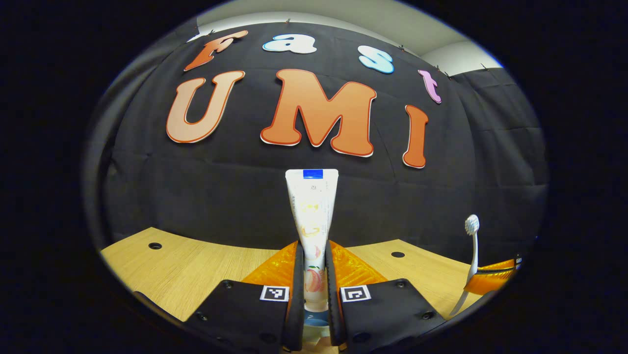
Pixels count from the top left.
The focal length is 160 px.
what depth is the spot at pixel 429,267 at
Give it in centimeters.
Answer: approx. 34.8 cm
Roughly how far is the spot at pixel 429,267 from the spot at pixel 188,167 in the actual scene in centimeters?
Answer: approx. 88.7 cm
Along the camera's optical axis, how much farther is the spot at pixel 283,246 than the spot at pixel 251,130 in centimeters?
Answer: approx. 7.3 cm
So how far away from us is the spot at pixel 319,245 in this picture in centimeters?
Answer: approx. 11.7 cm
